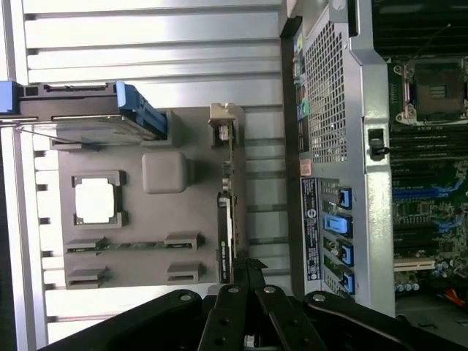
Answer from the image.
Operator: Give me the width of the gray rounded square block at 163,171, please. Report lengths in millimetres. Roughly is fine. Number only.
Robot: 31
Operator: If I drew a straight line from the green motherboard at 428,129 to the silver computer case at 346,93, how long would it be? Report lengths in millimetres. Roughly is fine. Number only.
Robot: 197
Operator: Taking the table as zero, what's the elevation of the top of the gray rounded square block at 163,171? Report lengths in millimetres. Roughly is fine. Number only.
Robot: 147
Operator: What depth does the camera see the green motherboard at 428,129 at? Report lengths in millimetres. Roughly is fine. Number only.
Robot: 330
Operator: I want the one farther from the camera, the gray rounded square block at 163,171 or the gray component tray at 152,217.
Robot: gray component tray
